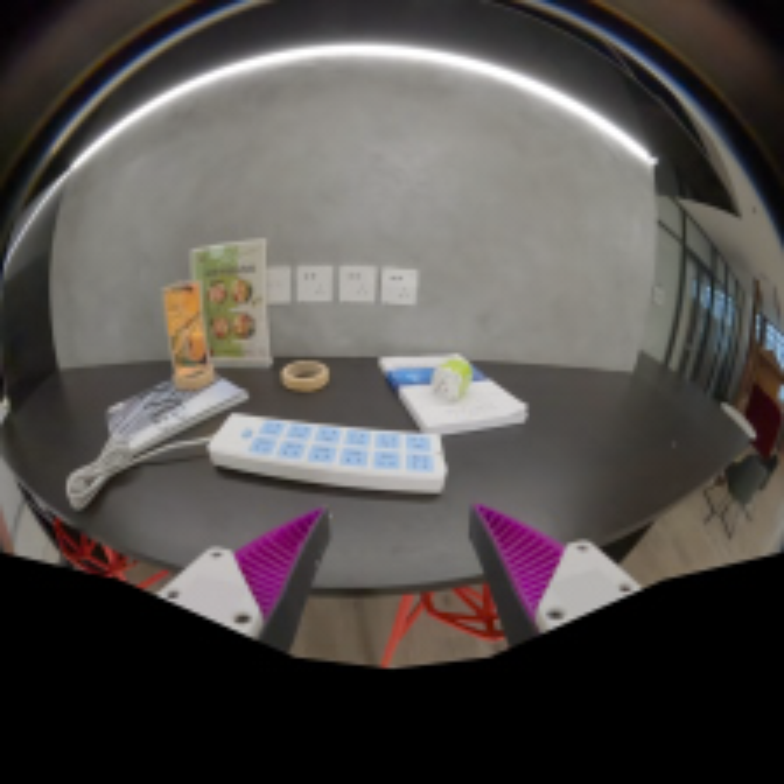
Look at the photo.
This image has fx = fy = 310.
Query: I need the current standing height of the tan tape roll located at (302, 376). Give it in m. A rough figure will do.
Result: 0.03 m
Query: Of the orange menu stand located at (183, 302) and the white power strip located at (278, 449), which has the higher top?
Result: the orange menu stand
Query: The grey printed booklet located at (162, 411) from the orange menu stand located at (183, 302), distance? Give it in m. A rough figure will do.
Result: 0.22 m
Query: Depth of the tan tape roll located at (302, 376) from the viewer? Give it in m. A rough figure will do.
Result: 0.66 m
